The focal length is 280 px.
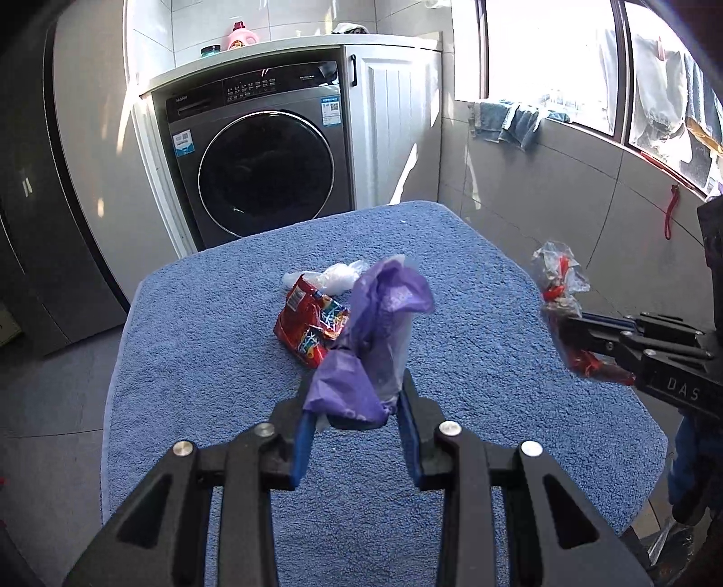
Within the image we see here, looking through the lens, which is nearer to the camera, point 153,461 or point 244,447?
point 244,447

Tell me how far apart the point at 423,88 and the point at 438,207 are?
74.3cm

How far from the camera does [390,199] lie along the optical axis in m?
1.125

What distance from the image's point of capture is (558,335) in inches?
5.66

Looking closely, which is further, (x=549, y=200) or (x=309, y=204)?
(x=309, y=204)

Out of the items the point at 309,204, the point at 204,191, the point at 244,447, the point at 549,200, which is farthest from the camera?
the point at 309,204

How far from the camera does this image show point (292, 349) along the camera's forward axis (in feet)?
0.842

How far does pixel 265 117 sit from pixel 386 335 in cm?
91.0

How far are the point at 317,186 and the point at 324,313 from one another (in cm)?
80.6

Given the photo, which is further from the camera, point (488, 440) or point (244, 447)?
point (488, 440)

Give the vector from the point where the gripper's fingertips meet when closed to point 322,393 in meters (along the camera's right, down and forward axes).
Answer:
(-0.012, -0.004, -0.038)

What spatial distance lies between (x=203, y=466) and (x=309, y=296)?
0.192 metres

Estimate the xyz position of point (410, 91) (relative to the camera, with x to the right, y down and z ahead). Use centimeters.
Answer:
(20.3, -81.2, 81.9)

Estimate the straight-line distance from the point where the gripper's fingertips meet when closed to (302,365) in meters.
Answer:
0.147

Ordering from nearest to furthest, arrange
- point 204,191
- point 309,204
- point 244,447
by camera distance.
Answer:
point 244,447 < point 204,191 < point 309,204

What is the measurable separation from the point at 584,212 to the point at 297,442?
81.1 centimetres

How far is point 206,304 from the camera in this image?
0.337 meters

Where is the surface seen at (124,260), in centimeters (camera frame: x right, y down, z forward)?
(-86.6, -16.2, 75.3)

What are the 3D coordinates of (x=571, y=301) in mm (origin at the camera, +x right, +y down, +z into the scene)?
(139, -2, 142)

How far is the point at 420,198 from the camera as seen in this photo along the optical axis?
1.163 metres

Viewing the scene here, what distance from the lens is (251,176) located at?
0.819 metres

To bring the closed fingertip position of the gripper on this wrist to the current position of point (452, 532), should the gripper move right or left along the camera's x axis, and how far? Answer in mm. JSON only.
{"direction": "right", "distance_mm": 21}

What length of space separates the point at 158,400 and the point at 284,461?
0.847ft

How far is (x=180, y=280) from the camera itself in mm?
383

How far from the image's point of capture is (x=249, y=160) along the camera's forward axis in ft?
2.562

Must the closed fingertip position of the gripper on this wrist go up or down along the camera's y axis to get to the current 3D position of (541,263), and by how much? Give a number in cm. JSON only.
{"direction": "up", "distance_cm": 6.3}

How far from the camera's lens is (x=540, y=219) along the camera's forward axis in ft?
2.244
